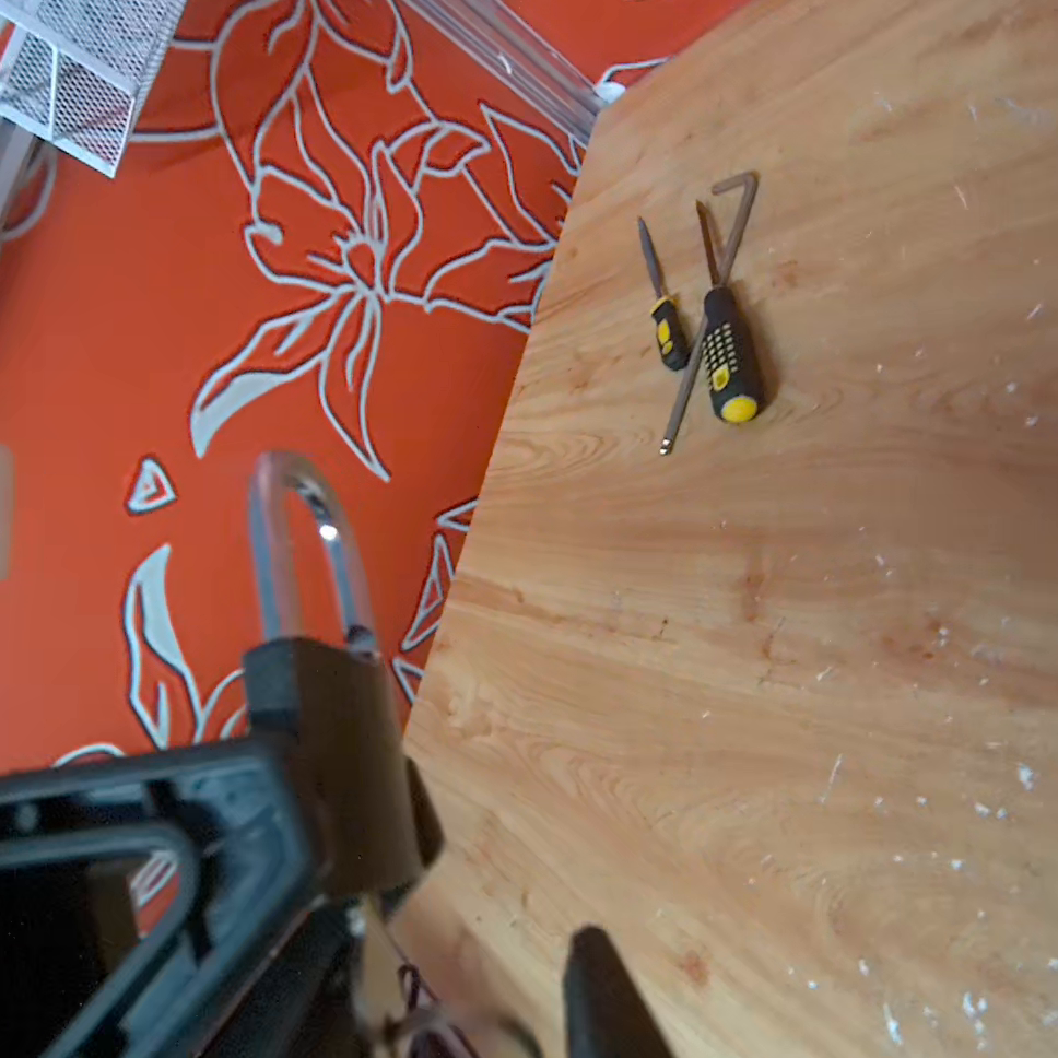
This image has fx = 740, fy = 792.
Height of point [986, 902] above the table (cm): 0.0
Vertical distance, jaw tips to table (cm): 24.3
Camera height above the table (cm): 30.4
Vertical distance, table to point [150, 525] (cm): 24.4
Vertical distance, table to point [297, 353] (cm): 18.1
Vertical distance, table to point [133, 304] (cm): 31.0
